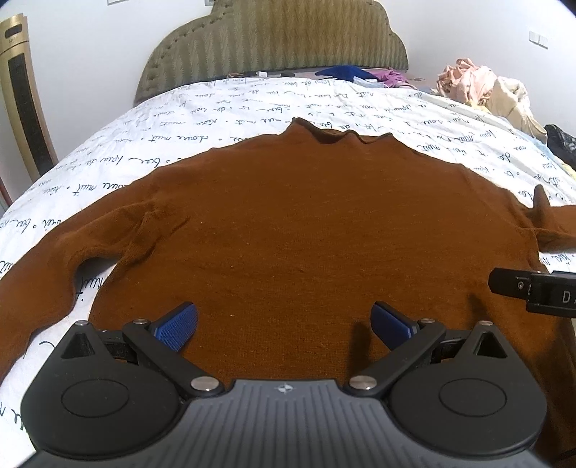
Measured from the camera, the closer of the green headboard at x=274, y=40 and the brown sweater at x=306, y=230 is the brown sweater.
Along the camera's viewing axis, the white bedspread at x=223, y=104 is 0.483 m out.
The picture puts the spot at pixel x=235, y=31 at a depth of 0.969 m.
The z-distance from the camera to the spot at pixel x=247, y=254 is 0.206 m.
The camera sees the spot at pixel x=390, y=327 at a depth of 0.115 m.
